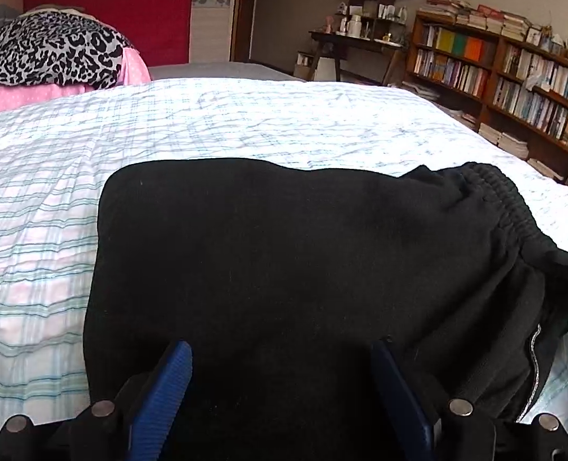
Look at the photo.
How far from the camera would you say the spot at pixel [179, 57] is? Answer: 115.2 inches
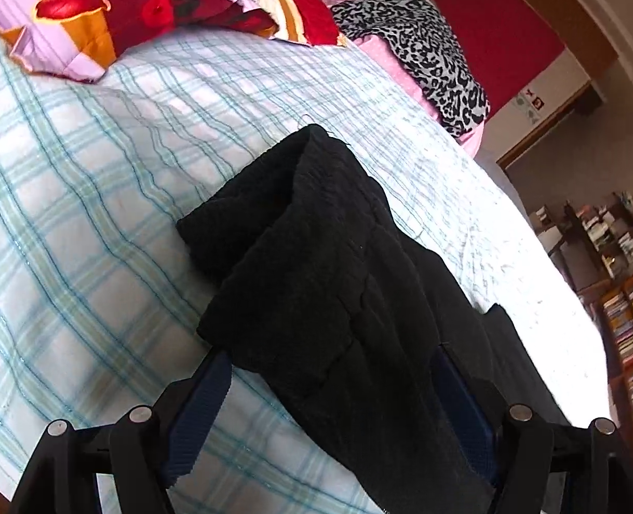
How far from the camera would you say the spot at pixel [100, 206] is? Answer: 4.5 inches
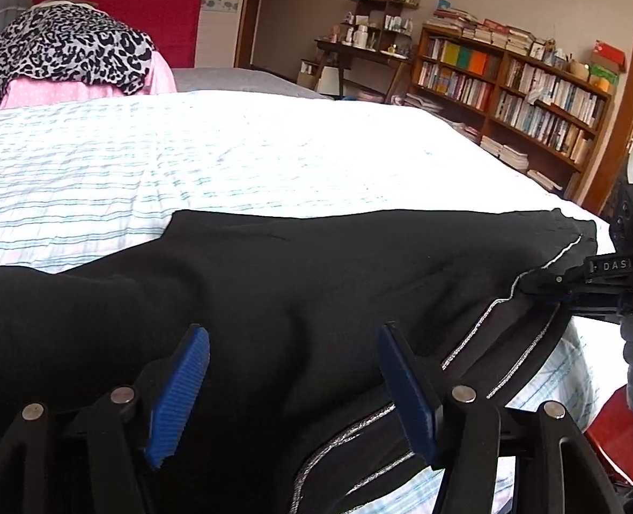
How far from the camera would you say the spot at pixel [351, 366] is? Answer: 7.1 inches
